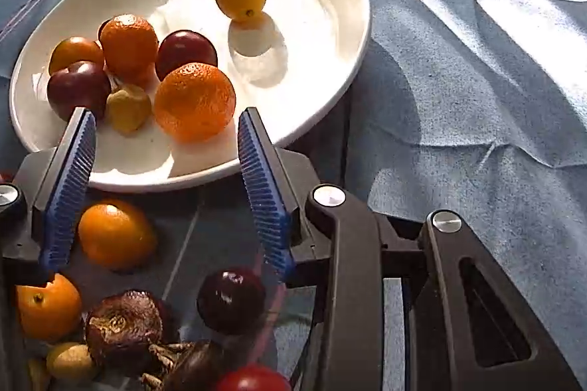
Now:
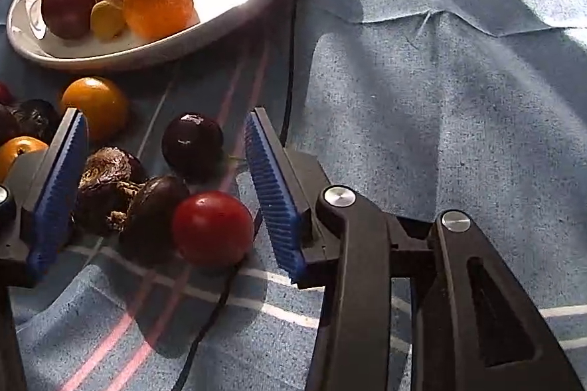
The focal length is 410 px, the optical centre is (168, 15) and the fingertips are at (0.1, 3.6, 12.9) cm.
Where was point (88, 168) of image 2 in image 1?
[114, 314]
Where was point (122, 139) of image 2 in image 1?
[148, 267]
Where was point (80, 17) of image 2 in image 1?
[93, 101]
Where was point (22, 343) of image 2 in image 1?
out of view
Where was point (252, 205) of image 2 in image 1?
[289, 362]
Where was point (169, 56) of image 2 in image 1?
[204, 183]
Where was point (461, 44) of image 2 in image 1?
[523, 190]
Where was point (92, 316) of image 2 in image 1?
out of view
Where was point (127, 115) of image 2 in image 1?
[155, 246]
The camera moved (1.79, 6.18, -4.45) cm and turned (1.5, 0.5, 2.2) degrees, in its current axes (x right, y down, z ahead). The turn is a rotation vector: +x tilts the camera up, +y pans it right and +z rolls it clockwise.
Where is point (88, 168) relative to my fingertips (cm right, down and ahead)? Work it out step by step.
Same point in image 1: (114, 314)
Lens distortion: too large to triangulate
Estimated depth ≈ 18.3 cm
Right of the camera ≈ -3.8 cm
Down from the camera ≈ 7.3 cm
Offset = (right, down, depth) − fingertips = (-3.8, 7.3, 18.3) − (0.1, 3.6, 12.9) = (-3.9, 3.7, 5.4) cm
Would the fingertips close on that exact spot? no
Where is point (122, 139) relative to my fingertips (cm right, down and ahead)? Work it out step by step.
Same point in image 1: (148, 267)
Lens distortion: too large to triangulate
Estimated depth ≈ 21.5 cm
Right of the camera ≈ -2.5 cm
Down from the camera ≈ 6.7 cm
Offset = (right, down, depth) − fingertips = (-2.5, 6.7, 21.5) − (0.1, 3.6, 12.9) = (-2.6, 3.1, 8.6) cm
Would the fingertips close on that exact spot? no
